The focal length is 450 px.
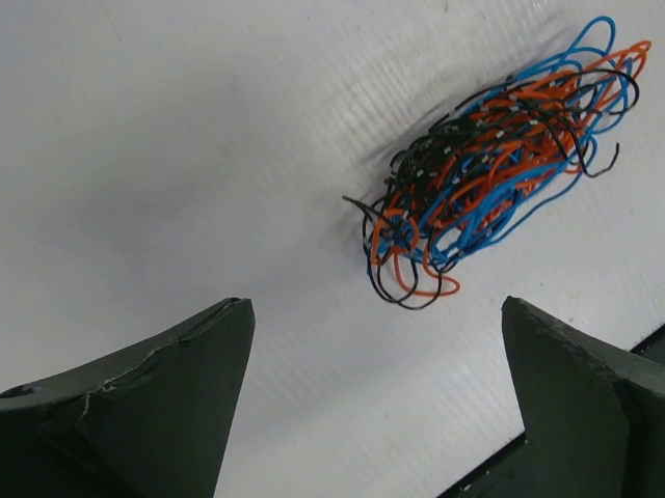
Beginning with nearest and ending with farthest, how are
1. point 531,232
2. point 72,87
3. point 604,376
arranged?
1. point 604,376
2. point 72,87
3. point 531,232

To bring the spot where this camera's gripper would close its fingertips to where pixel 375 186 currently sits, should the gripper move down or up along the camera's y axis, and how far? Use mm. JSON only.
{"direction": "up", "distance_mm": 49}

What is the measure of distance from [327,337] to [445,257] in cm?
6.8

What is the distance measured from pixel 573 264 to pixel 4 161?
0.26 meters

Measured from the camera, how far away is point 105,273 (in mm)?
201

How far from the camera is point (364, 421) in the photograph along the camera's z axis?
23.1 centimetres

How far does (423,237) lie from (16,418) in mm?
163

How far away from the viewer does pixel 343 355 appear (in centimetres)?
22.1

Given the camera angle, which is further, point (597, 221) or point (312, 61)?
point (597, 221)

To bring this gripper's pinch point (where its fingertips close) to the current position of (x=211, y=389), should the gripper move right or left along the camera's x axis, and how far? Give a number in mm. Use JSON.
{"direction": "left", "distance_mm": 45}

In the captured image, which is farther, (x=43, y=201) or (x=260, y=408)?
(x=260, y=408)

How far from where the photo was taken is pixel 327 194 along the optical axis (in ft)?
0.66

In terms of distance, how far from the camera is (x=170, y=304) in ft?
0.68

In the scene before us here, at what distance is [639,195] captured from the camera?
0.22 meters

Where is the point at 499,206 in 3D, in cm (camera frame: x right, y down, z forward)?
(7.3, -1.8, 19.0)

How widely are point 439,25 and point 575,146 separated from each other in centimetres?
8.2

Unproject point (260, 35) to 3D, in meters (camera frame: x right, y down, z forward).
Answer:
(-0.029, -0.086, 0.184)

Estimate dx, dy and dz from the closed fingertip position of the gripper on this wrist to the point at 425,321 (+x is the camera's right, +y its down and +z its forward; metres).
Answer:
(0.032, 0.015, 0.072)

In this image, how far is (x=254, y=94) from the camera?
0.19 metres

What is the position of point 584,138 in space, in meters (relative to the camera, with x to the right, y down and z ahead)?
(0.117, -0.052, 0.197)

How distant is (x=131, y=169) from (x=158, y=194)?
14mm

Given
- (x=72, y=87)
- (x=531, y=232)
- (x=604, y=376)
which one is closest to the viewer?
(x=604, y=376)

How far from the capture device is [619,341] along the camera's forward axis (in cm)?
23.5

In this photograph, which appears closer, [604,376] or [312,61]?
[604,376]

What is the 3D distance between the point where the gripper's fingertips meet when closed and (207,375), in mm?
58

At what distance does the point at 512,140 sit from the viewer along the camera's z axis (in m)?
0.18

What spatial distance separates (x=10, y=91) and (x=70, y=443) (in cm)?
16.7
